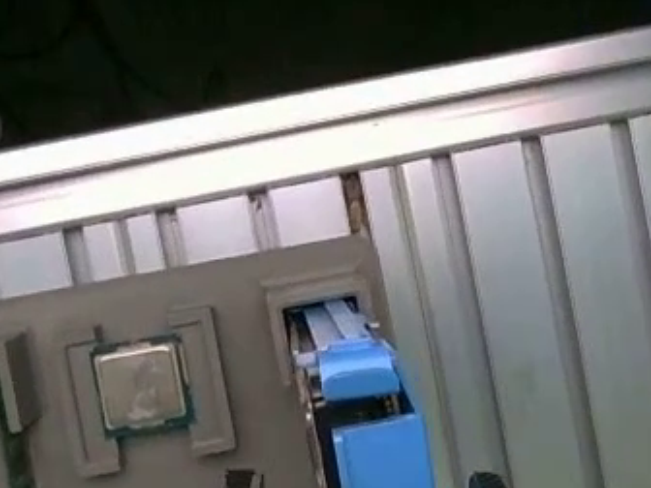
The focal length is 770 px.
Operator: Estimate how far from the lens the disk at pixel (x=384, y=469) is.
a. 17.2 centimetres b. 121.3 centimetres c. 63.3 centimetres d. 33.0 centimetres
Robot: a.
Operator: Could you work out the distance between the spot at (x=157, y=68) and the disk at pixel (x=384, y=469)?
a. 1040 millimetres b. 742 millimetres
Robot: a.
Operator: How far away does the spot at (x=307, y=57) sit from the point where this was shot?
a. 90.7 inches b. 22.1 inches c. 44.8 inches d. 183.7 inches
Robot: c.
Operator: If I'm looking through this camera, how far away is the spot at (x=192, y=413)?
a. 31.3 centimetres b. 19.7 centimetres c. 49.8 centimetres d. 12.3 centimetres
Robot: a.
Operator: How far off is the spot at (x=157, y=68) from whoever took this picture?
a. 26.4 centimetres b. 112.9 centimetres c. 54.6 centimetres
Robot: b.
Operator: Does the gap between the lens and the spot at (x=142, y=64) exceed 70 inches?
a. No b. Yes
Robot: a.
